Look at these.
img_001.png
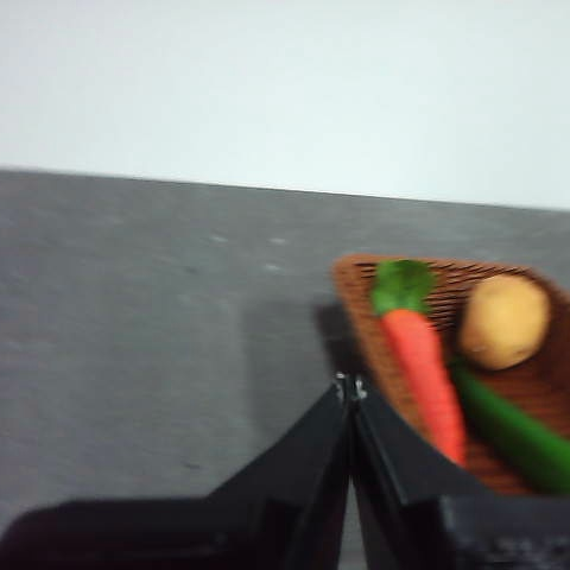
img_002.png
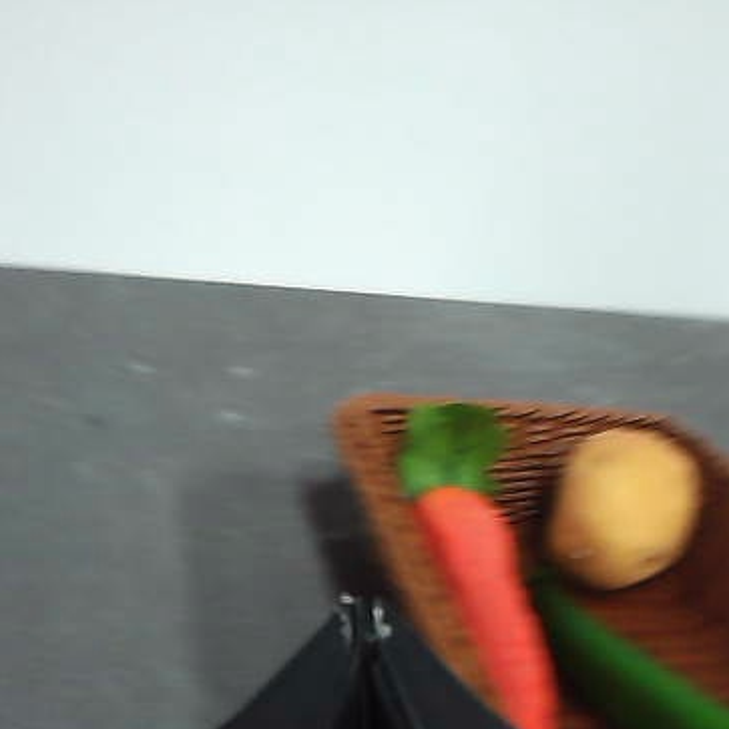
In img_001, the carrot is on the right.
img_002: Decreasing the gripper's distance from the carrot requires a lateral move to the right.
